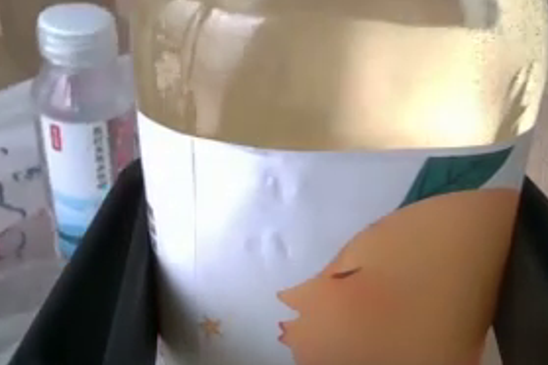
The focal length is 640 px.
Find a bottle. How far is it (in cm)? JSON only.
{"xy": [340, 18], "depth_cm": 7.7}
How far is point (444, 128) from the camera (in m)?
0.081
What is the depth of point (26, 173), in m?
0.407
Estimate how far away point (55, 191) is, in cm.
37.2
